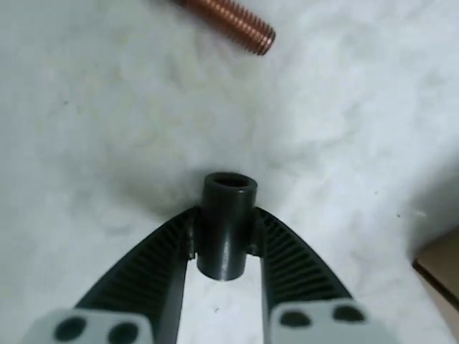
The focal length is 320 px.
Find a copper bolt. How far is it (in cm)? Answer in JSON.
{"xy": [233, 21], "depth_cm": 9.8}
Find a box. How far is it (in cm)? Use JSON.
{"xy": [441, 269], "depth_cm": 12.8}
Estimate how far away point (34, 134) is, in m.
0.113
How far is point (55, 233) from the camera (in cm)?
12.5
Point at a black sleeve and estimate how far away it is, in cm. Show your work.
Location: (228, 223)
Edges: (217, 279), (230, 172)
Apparent size = sqrt((230 - 217)^2 + (279 - 172)^2) = 108 px
Real size ≈ 3.9 cm
Distance from the camera = focal length * real size / apparent size = 320 * 3.9 / 108 = 11.6 cm
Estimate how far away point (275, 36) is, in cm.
10.4
